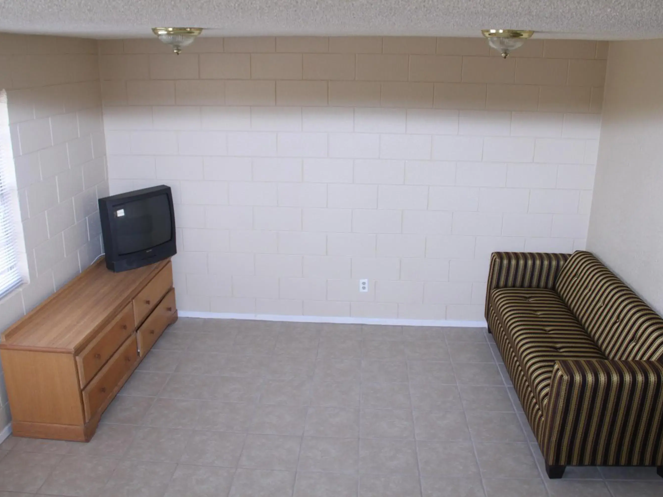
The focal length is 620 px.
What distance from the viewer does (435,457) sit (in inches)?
134

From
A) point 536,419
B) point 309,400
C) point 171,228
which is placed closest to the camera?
point 536,419

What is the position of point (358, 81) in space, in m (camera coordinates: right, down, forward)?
(0.20, -1.21, 4.47)

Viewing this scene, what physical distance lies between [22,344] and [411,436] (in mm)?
2232

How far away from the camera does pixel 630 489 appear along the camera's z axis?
314cm

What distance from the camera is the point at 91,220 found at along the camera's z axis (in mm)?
4550

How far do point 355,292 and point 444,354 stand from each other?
881 millimetres

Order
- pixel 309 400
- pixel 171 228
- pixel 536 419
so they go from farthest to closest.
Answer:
pixel 171 228 → pixel 309 400 → pixel 536 419

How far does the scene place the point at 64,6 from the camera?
4.79 ft

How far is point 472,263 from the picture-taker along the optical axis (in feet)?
15.9

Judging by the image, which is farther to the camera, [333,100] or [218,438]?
[333,100]

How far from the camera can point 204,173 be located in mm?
4769

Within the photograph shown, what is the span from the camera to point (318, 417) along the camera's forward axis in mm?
3773

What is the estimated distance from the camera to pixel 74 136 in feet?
13.9

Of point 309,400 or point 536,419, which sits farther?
point 309,400

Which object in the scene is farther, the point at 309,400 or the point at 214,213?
the point at 214,213

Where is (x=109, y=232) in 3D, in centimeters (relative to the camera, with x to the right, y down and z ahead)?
(-155, -11, 428)

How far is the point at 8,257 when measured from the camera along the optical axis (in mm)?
3617

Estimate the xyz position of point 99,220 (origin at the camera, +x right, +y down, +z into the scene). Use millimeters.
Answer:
(-1771, -211, 4691)

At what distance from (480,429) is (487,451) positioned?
21 centimetres

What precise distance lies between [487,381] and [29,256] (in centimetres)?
305

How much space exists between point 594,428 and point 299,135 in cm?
281

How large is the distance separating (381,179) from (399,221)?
0.36 m
